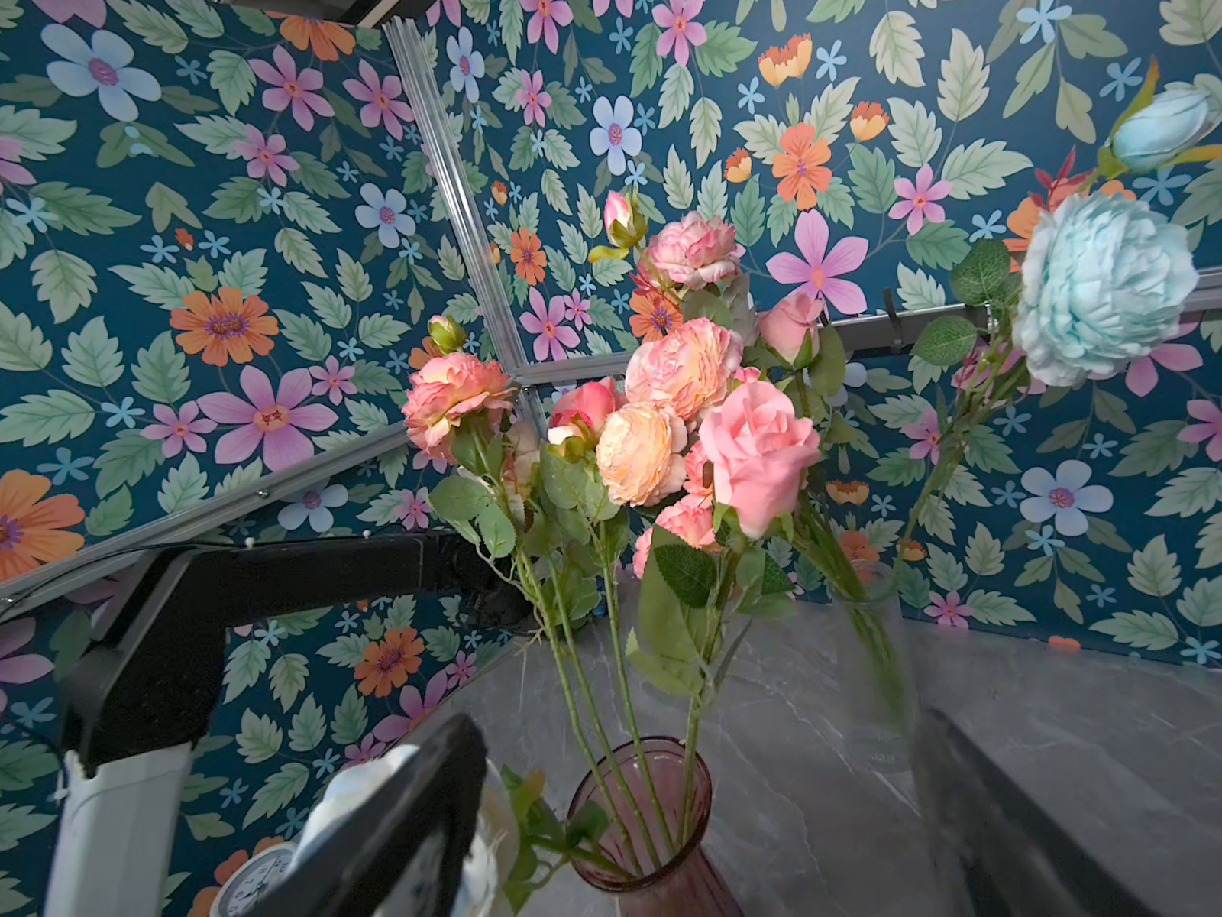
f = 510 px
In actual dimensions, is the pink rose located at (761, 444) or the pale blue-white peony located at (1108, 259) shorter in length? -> The pink rose.
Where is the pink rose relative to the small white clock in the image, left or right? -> Right.
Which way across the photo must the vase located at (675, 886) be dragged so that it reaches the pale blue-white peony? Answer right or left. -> Right.
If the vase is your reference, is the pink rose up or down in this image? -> Up.
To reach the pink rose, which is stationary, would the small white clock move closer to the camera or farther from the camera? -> Closer.
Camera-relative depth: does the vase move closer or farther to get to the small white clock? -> Farther.
